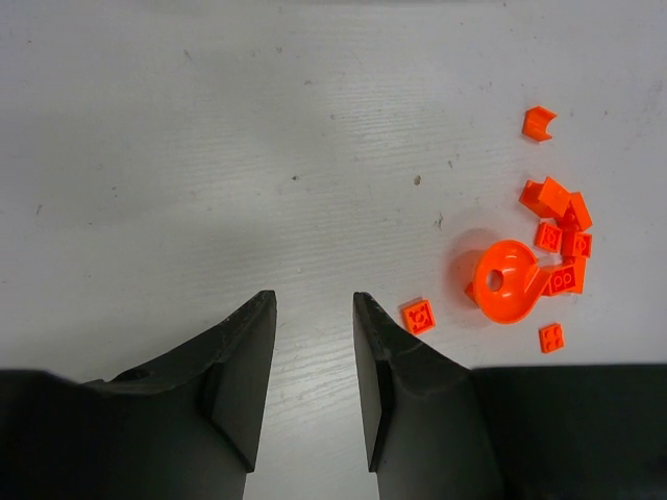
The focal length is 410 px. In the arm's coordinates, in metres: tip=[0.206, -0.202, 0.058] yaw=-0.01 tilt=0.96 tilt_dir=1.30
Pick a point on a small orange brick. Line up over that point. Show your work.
Small orange brick: pixel (418, 315)
Spot straight below the gripper: (285, 291)
Gap right in the image ≈ 0.074 m
Gap up in the image ≈ -0.015 m
Image right, in the arm's axes = (cos(yaw), sin(yaw)) = (cos(-0.01), sin(-0.01)) = (1.000, -0.010)
Image up, in the arm's axes = (-sin(yaw), cos(yaw)) = (0.010, 1.000)
Move = gap right * image right + gap up * image up = 0.074 * (1.000, -0.010) + (-0.015) * (0.010, 1.000) = (0.074, -0.016) m
New position = tip + move = (0.206, -0.202) + (0.074, -0.016) = (0.280, -0.218) m
Distance to move = sqrt(0.074^2 + (-0.016)^2) = 0.076 m
Lined up to begin with (within 0.02 m)? 0.076 >= 0.02, so no
